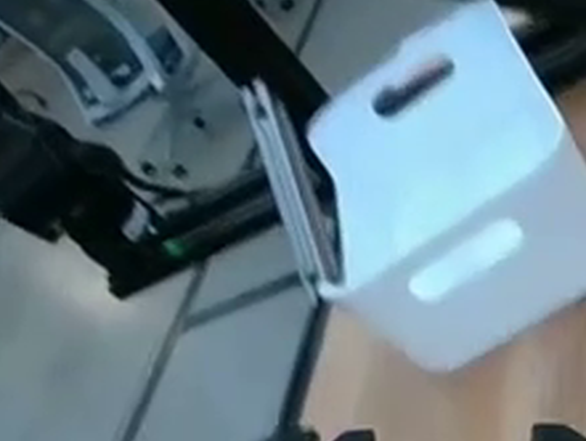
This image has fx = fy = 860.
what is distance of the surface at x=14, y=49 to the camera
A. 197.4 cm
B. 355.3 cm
B. 355.3 cm

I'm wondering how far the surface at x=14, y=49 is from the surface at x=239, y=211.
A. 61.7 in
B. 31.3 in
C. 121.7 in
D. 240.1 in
C. 121.7 in

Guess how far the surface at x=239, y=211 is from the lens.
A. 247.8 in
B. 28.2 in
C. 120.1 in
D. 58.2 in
B. 28.2 in

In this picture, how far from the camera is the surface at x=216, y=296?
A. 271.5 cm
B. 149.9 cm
A. 271.5 cm

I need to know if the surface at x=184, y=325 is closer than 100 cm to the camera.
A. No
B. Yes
A. No

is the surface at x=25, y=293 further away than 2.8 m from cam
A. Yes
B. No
A. Yes

